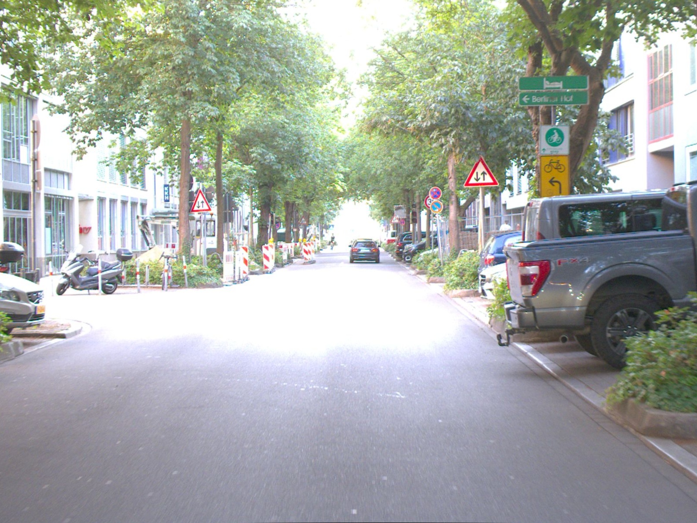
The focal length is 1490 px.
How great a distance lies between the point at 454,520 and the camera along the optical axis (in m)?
8.07

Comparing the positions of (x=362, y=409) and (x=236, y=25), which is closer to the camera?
(x=362, y=409)

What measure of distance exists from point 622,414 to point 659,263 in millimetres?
4096

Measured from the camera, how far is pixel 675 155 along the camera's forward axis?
149 feet

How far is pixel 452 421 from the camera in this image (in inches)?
481

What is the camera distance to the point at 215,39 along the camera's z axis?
143ft

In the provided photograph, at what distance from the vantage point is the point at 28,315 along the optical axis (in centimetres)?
2120

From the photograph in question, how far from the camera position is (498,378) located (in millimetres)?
16001

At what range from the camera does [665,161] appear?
149 ft

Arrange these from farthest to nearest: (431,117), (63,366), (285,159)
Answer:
(285,159) > (431,117) > (63,366)

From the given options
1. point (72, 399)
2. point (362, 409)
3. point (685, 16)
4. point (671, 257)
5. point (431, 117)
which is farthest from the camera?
point (431, 117)

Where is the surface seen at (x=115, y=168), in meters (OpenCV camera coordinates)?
(-10.30, -4.07, 66.00)

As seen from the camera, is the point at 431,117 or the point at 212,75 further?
the point at 212,75

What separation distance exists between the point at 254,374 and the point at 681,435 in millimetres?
6495

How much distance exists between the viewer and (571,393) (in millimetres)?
14647

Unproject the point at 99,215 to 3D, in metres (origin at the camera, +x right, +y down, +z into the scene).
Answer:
(-10.71, -1.94, 64.25)

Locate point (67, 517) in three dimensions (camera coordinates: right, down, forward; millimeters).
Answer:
(-1541, 1392, 8218)

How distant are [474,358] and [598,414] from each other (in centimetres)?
545

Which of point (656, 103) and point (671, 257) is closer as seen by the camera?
point (671, 257)

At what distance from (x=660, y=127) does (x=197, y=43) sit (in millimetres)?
14218

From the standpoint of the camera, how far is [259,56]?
142 feet

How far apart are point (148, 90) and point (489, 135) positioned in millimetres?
13782

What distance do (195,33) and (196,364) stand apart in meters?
25.6
